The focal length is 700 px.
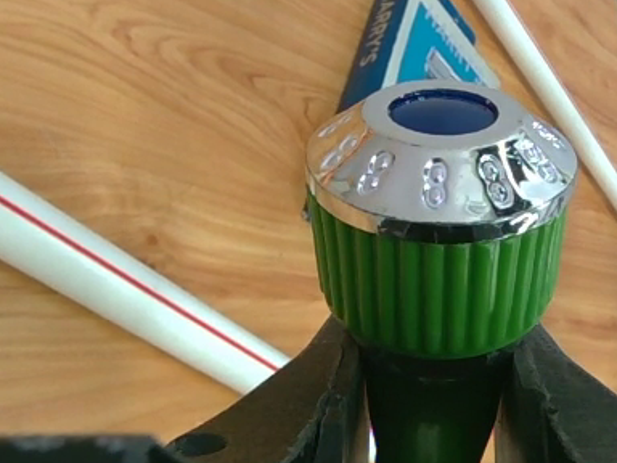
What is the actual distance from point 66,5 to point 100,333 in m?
0.138

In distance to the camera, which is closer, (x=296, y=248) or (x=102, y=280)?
(x=102, y=280)

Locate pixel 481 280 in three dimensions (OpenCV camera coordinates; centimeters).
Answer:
(2.2, 0.6, 8.7)

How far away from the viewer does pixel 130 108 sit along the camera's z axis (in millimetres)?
327

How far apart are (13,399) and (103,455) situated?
0.849ft

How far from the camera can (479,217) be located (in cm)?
8.3

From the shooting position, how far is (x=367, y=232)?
88 millimetres

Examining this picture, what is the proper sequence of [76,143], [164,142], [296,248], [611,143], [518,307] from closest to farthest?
[518,307] → [76,143] → [164,142] → [296,248] → [611,143]

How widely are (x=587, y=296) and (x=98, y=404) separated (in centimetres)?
50.0

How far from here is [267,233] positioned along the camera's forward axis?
370mm

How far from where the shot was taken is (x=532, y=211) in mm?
84

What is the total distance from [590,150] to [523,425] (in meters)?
0.641

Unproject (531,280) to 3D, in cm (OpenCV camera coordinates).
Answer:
(3.0, 0.7, 9.0)

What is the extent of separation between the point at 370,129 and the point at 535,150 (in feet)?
0.073

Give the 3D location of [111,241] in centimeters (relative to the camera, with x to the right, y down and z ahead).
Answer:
(-8.0, 0.4, 31.0)

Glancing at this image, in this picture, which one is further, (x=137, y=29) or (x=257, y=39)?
(x=257, y=39)

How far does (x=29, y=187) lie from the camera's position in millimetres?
291

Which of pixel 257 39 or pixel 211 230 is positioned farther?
pixel 257 39

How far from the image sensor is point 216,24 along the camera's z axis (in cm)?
37.1

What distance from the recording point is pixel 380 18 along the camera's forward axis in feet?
1.486

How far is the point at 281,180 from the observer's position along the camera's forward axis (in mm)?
384

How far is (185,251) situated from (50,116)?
0.260ft

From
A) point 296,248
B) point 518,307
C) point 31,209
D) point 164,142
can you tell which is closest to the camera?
point 518,307
